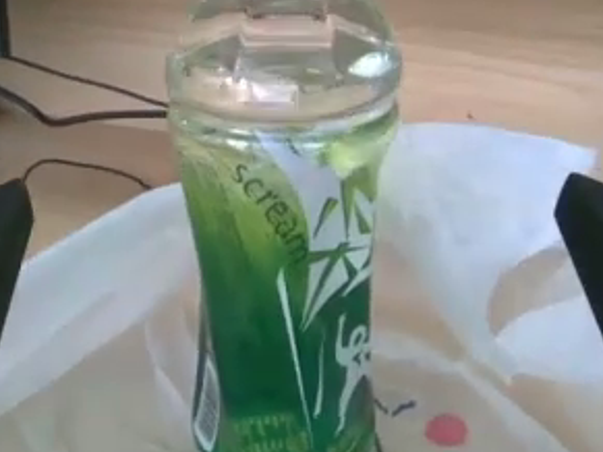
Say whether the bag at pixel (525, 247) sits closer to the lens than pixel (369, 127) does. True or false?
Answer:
false
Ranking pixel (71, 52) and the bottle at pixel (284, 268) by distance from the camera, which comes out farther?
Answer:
pixel (71, 52)
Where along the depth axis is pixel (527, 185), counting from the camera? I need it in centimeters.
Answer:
approx. 22.4 cm
